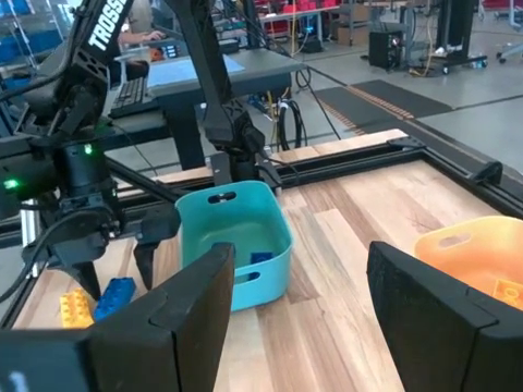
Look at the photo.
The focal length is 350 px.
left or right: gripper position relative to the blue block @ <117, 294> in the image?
Right
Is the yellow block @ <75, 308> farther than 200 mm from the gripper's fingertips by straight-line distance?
Yes
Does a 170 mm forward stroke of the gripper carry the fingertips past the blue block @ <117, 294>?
No
